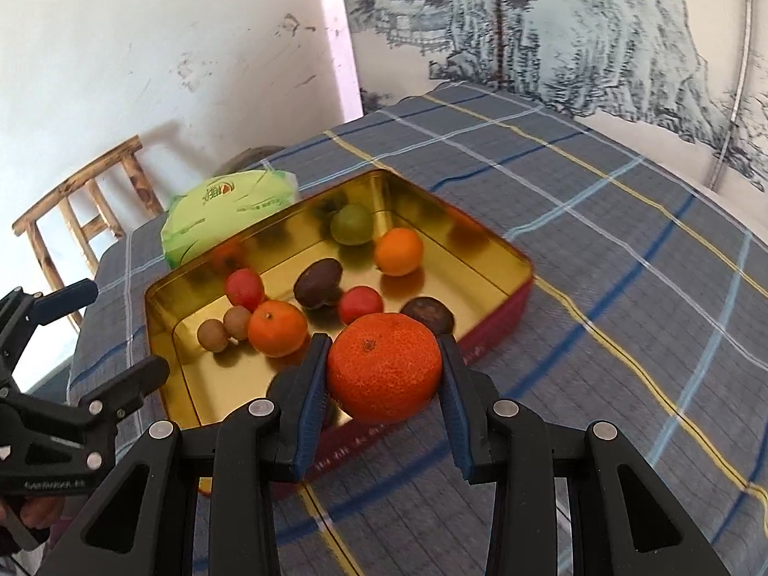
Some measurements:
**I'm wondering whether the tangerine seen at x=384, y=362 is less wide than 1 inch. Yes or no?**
No.

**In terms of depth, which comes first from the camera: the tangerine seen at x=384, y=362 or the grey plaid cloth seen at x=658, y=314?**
The tangerine is the nearer one.

